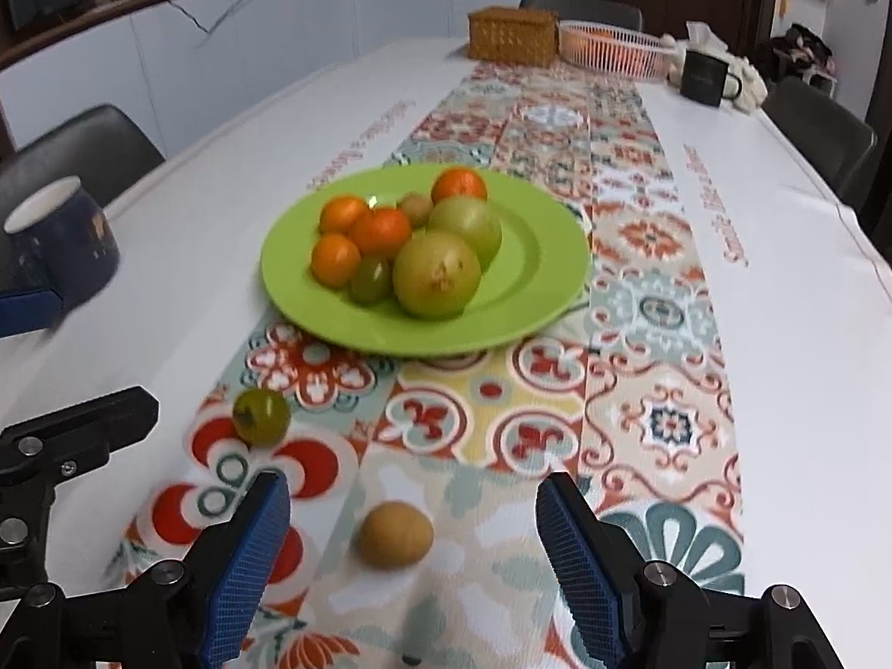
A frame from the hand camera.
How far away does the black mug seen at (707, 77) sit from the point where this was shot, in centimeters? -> 59.9 centimeters
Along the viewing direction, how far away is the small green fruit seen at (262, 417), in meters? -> 0.207 meters
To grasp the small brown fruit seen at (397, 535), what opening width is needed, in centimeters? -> 3.2 centimeters
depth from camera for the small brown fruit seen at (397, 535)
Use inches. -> 6.7 inches
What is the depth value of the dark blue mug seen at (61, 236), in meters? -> 0.269 meters
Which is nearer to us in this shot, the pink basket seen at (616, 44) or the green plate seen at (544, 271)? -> The green plate
